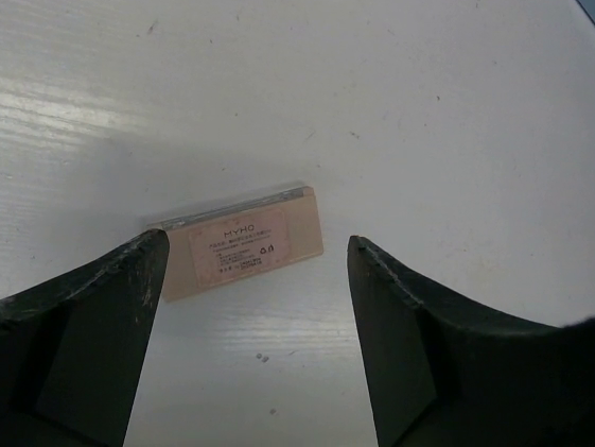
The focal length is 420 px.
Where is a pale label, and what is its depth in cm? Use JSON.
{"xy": [244, 245], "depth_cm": 25.1}
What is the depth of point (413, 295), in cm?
8.9
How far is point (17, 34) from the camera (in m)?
0.20
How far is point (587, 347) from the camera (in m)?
0.04
